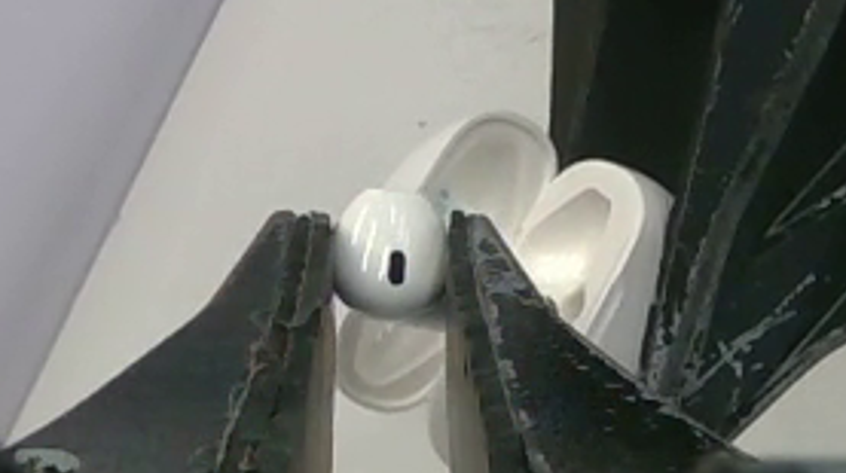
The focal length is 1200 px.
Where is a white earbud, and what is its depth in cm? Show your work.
Location: (386, 233)
Edges: (389, 190), (389, 318)
Span in the image = 318 - 190 = 128 px
Actual span ≈ 1.5 cm
Distance = focal length * actual span / span in the image = 1200 * 1.5 / 128 = 14.1 cm
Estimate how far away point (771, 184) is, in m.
0.158
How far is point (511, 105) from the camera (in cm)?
57.3
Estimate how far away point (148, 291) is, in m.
0.678
